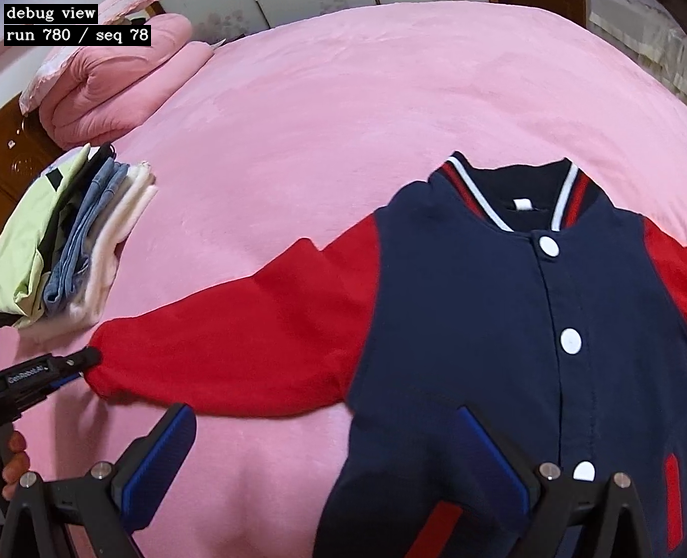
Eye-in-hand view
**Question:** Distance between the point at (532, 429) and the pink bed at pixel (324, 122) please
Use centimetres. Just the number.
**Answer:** 38.0

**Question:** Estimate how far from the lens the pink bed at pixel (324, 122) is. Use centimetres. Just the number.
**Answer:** 35.2

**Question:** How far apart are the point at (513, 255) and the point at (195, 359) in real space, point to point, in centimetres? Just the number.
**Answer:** 24.5

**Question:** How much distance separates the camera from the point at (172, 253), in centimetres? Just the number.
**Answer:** 29.6

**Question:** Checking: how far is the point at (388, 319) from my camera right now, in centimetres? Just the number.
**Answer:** 18.2

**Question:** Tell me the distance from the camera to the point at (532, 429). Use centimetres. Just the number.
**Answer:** 13.0

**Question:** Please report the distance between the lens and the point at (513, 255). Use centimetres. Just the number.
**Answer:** 18.7

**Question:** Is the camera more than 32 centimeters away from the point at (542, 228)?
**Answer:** no

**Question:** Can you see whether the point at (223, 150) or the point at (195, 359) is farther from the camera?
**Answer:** point at (223, 150)

